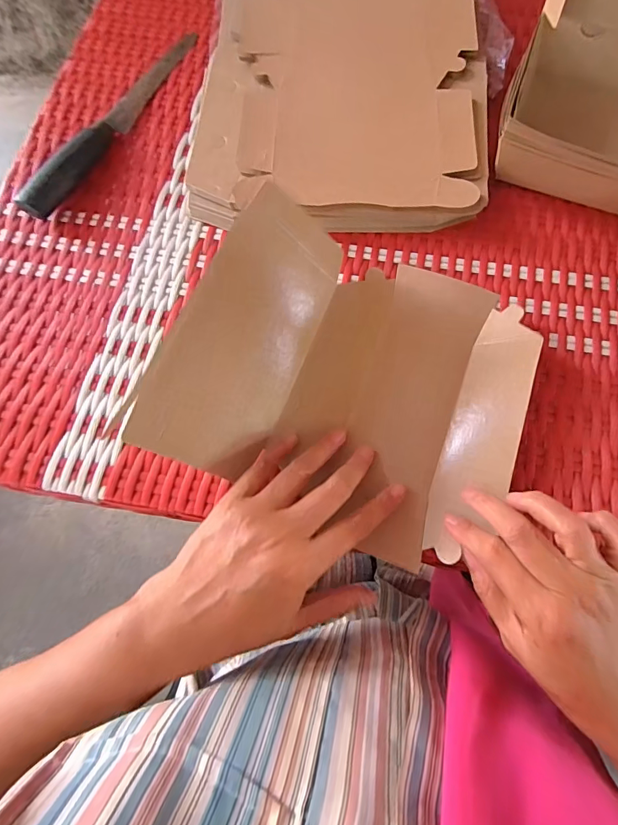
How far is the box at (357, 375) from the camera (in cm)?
29.3
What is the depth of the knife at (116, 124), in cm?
38.9
